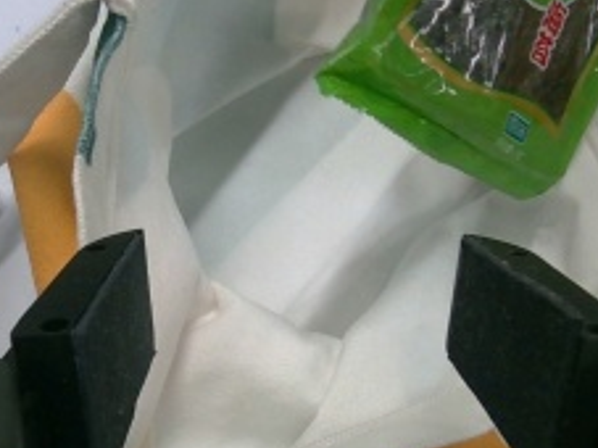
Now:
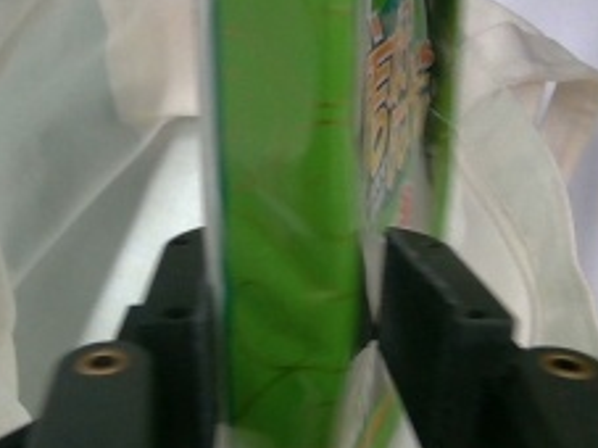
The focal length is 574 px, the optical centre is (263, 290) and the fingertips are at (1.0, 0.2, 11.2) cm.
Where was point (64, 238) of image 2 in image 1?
[212, 119]
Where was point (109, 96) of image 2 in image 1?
[272, 15]
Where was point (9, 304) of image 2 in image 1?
[168, 138]
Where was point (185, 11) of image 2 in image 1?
out of view
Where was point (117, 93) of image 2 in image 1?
[279, 15]
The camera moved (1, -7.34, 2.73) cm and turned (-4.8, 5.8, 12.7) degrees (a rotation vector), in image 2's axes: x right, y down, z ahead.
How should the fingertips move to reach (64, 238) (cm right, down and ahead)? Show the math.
Match in image 1: (212, 119)
Lens distortion: small
Without the rotation = (212, 119) rotated by (4.8, -5.8, -12.7) degrees = (107, 85)
Parallax in y = 85 - 238 = -153 px
Pixels from centre = 85 - 290 = -205 px
Depth = (focal length * move down - pixels from centre * move ahead) / parallax = (574 * (-7.34) - (-205) * 2.73) / (-153) = (-4213.16 - (-559.65)) / (-153) = -3653.51 / (-153) = 23.9 cm
Right of the camera = (x - centre x) * depth / focal length = (64 - 263) * 23.9 / 574 = -8.3 cm
Down from the camera = (y - centre y) * depth / focal length = (238 - 290) * 23.9 / 574 = -2.2 cm
Offset = (right, down, depth) - fingertips = (-8.3, -2.2, 23.9) - (1.0, 0.2, 11.2) = (-9.3, -2.4, 12.7) cm
If I closed now, would that point be between the fingertips? no
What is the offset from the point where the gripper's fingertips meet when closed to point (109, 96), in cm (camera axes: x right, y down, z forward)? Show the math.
Match in image 1: (272, 15)
Lens distortion: small
Without the rotation = (272, 15) rotated by (4.8, -5.8, -12.7) degrees = (144, -38)
Parallax in y = -38 - 96 = -134 px
Pixels from centre = -38 - 290 = -328 px
Depth = (focal length * move down - pixels from centre * move ahead) / parallax = (574 * (-7.34) - (-328) * 2.73) / (-134) = (-4213.16 - (-895.44)) / (-134) = -3317.72 / (-134) = 24.8 cm
Right of the camera = (x - centre x) * depth / focal length = (109 - 263) * 24.8 / 574 = -6.7 cm
Down from the camera = (y - centre y) * depth / focal length = (96 - 290) * 24.8 / 574 = -8.4 cm
Offset = (right, down, depth) - fingertips = (-6.7, -8.4, 24.8) - (1.0, 0.2, 11.2) = (-7.7, -8.6, 13.6) cm
If I closed now, would that point be between the fingertips? no
